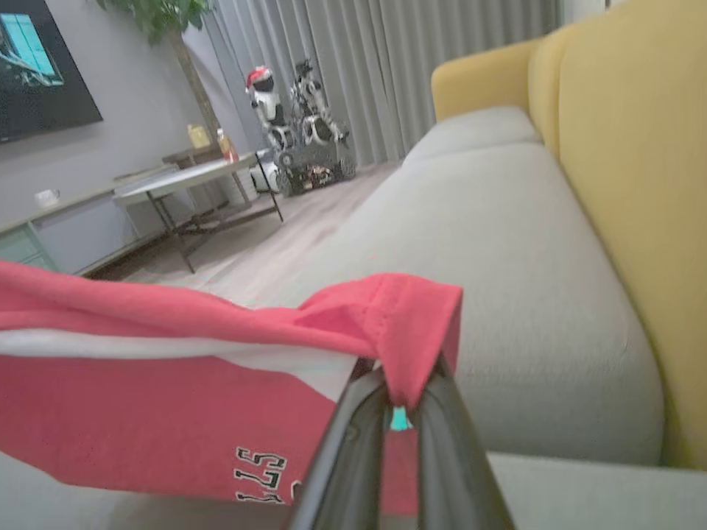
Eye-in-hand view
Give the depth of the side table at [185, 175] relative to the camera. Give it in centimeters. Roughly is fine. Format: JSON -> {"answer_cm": 212}
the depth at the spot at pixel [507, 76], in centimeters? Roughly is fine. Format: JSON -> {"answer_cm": 219}
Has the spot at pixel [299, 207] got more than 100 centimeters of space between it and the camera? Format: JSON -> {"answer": true}
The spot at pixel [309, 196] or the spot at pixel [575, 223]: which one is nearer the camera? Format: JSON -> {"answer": "spot at pixel [575, 223]"}
